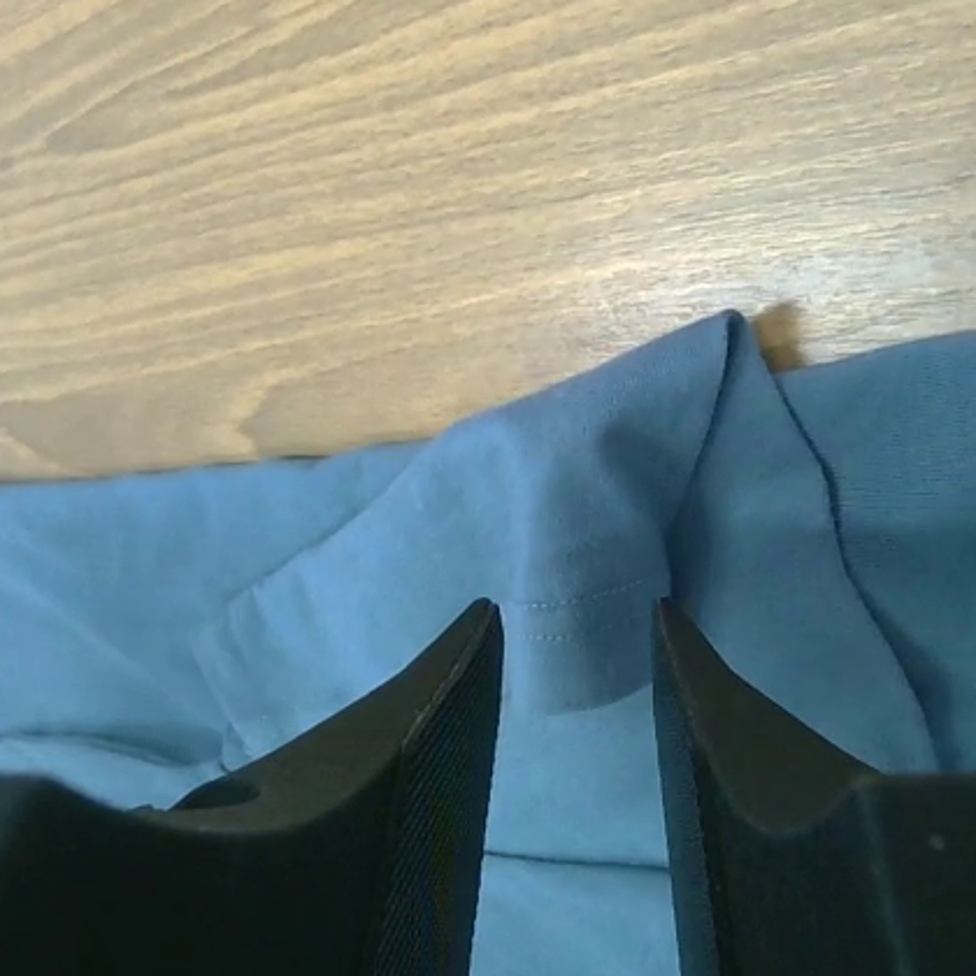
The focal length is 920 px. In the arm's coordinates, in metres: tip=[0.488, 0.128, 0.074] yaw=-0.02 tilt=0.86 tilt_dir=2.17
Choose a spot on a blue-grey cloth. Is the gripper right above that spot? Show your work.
Blue-grey cloth: at (603, 493)
Spot straight below the gripper: (650, 580)
Error right in the picture ≈ -0.007 m
Error up in the picture ≈ 0.016 m
Picture right, in the arm's axes = (cos(yaw), sin(yaw)) = (cos(-0.02), sin(-0.02)) = (1.000, -0.020)
Picture up, in the arm's axes = (-sin(yaw), cos(yaw)) = (0.020, 1.000)
Move = error right · picture right + error up · picture up = -0.007 · (1.000, -0.020) + 0.016 · (0.020, 1.000) = (-0.007, 0.016) m
Goal = tip + move = (0.488, 0.128) + (-0.007, 0.016) = (0.481, 0.144) m
Length of the move = √((-0.007)² + 0.016²) = 0.017 m
Lined up (within 0.02 m)? 0.017 < 0.02, so yes
